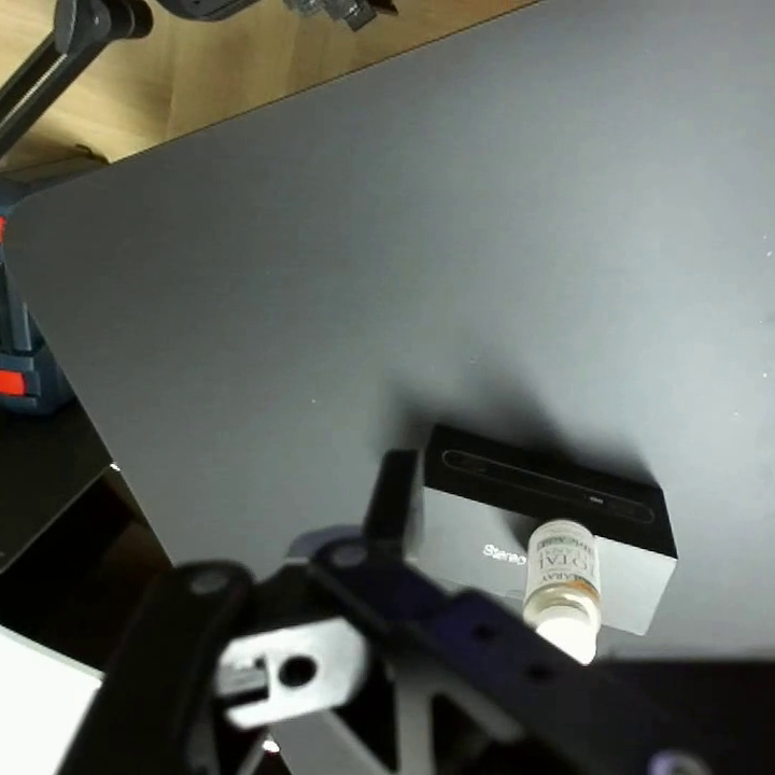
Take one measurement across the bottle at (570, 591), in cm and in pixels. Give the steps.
True size ≈ 4.9 cm
Edge pixels: (525, 587), (602, 594)
Size in pixels = √((602 − 525)² + (594 − 587)²) = 77 px
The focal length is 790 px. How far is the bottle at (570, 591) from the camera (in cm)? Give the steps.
Distance from the camera = focal length × true size ÷ size in pixels = 790 × 4.9 ÷ 77 = 50.3 cm
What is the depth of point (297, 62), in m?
1.305
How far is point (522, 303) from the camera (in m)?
0.614
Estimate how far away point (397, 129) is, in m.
0.571
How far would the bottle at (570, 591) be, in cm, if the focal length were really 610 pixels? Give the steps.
Distance from the camera = focal length × true size ÷ size in pixels = 610 × 4.9 ÷ 77 = 38.8 cm
